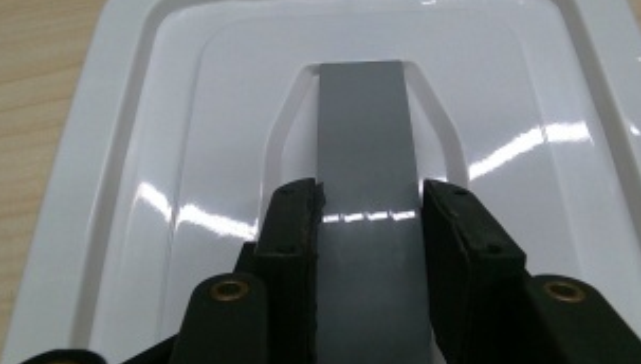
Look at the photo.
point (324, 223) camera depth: 0.10 m.
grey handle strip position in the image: (364, 134)
